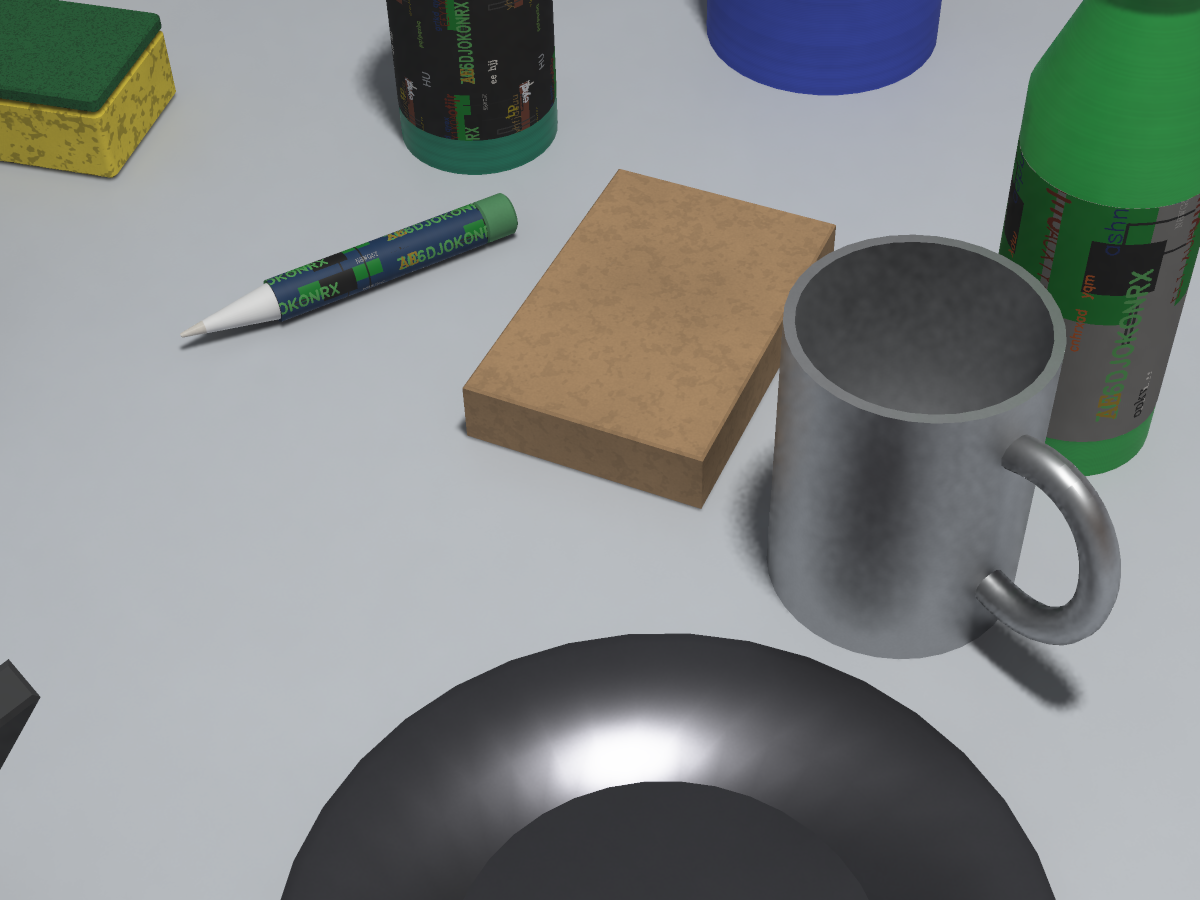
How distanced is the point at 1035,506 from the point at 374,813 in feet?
0.707

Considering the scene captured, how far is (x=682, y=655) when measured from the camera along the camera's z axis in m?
0.492

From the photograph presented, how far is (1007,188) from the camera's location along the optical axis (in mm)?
649

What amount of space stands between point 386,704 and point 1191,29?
0.270 metres

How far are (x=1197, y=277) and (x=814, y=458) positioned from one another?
0.699 feet

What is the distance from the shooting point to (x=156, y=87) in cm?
68.0

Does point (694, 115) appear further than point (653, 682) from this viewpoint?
Yes

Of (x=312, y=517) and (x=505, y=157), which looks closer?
(x=312, y=517)

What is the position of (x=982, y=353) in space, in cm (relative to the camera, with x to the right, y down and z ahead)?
(10.4, -2.6, 50.4)

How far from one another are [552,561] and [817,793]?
110 millimetres

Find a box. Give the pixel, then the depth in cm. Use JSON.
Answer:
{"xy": [647, 337], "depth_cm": 56.7}

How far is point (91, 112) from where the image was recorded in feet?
2.108

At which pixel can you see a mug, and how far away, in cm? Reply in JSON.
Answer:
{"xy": [924, 489], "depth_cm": 45.7}

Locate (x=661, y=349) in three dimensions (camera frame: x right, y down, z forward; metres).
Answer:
(0.019, -0.031, 0.563)

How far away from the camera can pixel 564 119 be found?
0.682 m

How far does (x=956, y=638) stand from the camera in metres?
0.505

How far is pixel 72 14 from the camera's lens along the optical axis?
2.211 feet

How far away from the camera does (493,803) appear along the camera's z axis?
468mm

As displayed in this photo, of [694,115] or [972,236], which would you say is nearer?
[972,236]
